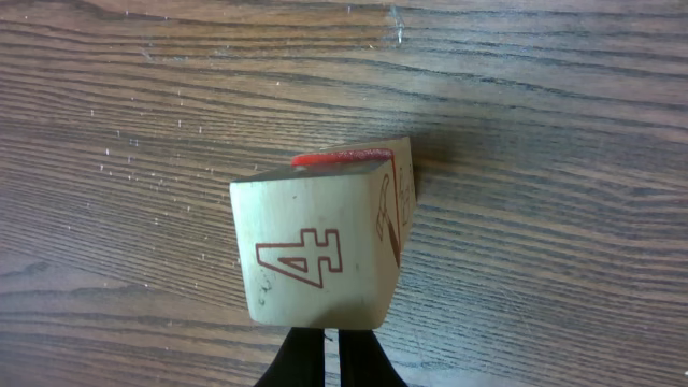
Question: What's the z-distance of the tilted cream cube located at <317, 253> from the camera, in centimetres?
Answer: 6.6 centimeters.

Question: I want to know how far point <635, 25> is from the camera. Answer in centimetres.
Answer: 11.8 centimeters.

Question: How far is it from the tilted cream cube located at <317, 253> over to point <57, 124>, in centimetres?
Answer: 22.1 centimeters.

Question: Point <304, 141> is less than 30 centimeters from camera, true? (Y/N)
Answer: Y.

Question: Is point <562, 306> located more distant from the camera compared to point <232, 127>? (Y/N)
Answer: N.

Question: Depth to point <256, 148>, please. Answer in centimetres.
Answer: 16.9 centimeters.

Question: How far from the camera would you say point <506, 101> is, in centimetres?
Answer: 13.4 centimeters.

